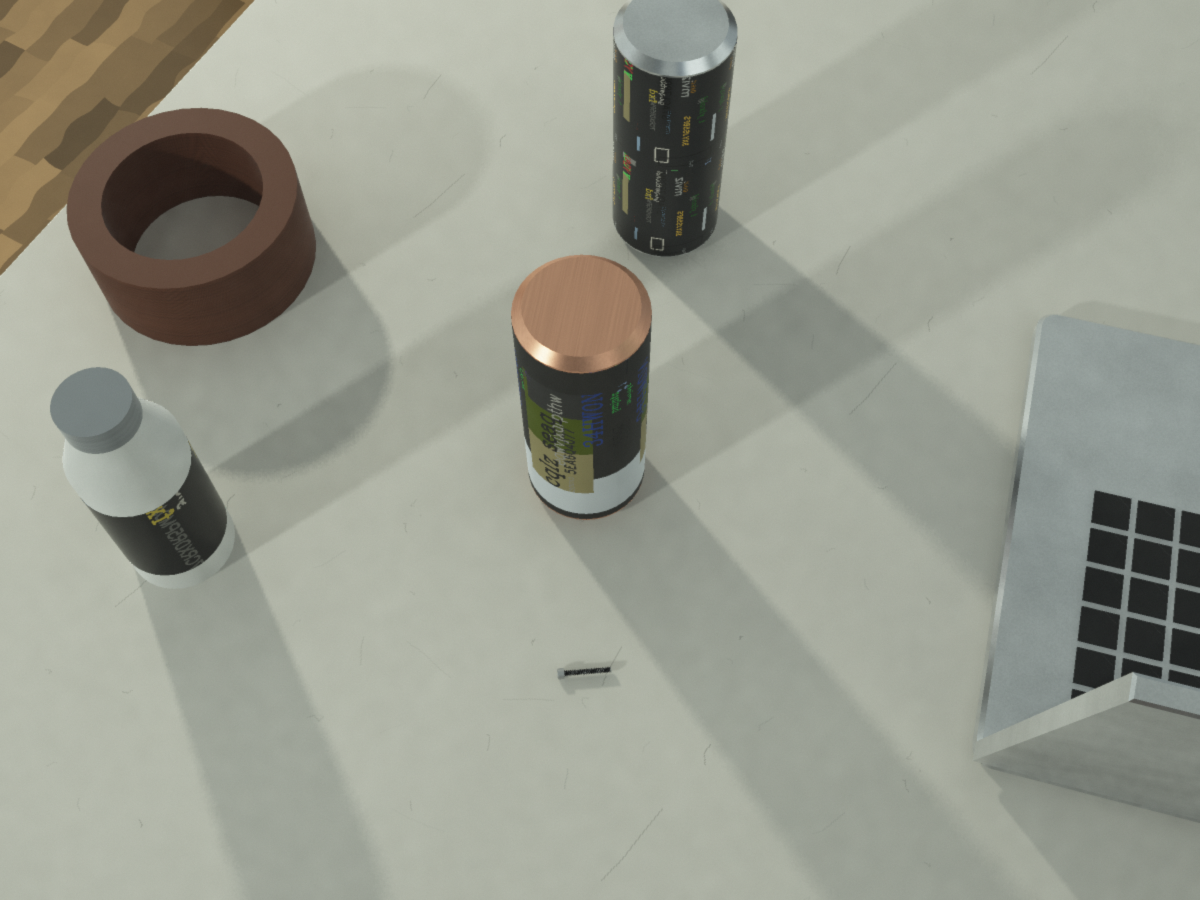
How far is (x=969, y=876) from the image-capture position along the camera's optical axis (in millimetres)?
540

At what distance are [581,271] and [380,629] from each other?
0.186m

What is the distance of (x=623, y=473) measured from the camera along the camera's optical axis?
1.915 feet

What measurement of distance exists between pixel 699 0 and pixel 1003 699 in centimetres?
32.1

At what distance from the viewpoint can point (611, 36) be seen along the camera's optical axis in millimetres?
757

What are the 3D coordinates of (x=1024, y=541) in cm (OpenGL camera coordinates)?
(18.5, -4.0, -59.6)

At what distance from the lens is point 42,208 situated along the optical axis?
1.741 m

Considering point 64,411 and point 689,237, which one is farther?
point 689,237

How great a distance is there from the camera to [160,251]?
0.688m

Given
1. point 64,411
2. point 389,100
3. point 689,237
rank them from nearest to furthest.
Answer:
point 64,411 < point 689,237 < point 389,100

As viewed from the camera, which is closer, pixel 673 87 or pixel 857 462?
pixel 673 87

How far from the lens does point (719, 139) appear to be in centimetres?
62.0

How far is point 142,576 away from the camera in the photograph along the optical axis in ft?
1.972

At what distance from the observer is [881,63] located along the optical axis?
29.36 inches

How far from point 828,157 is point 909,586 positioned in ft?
0.797

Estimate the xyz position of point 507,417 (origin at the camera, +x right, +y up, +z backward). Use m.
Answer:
(-0.043, 0.015, -0.641)

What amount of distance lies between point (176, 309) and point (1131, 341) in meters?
0.448
